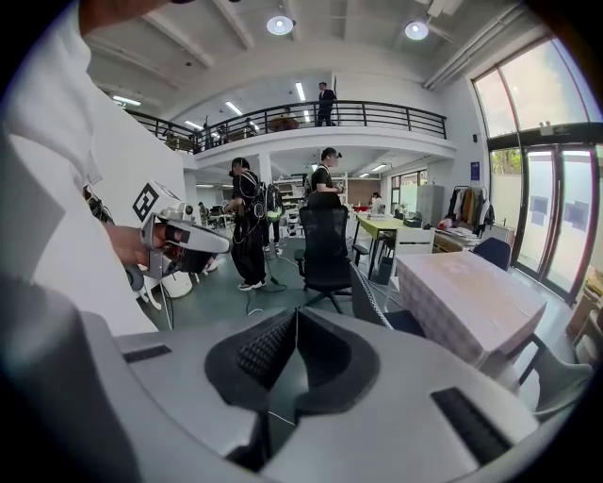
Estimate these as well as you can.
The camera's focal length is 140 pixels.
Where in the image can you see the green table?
(388, 227)
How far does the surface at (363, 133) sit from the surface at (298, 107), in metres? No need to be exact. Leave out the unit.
1.9
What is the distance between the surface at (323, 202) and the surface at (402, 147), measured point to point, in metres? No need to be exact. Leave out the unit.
3.3
